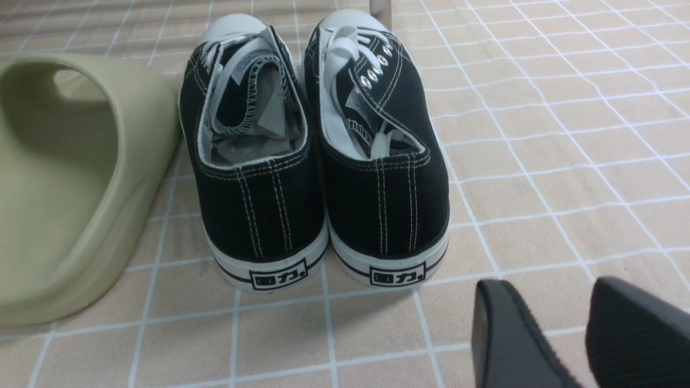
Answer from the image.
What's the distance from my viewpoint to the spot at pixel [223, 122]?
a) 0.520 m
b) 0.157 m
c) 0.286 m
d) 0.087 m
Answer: c
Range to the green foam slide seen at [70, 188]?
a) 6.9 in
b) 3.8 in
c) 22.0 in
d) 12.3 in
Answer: d
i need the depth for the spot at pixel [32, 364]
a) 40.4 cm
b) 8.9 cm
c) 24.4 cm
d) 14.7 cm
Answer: c
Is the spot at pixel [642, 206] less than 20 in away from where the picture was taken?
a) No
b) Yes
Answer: b
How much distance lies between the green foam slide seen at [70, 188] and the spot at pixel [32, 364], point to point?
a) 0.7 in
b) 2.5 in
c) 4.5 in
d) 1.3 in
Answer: c
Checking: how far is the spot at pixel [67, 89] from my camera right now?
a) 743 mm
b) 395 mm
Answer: b
